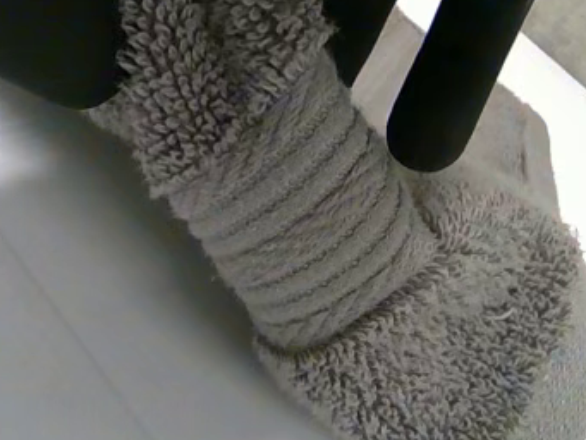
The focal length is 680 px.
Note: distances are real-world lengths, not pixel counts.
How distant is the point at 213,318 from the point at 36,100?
0.071 meters

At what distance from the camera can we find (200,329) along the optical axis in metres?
0.155

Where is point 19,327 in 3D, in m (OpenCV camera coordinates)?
(-0.052, 0.021, 0.128)

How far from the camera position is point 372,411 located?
14.6 cm

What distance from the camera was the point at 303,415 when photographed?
0.517 ft

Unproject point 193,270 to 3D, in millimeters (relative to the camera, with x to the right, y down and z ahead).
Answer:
(-24, 12, 163)

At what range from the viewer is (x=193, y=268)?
163 mm

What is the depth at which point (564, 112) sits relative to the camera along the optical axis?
1.596 ft

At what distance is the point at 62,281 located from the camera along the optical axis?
14.0cm

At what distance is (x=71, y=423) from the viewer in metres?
0.123

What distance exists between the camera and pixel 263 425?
0.150 meters

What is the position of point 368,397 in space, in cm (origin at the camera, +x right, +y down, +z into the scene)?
(1.5, 3.6, 14.6)

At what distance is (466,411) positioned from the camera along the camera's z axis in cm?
14.8

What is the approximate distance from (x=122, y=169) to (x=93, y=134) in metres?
0.012
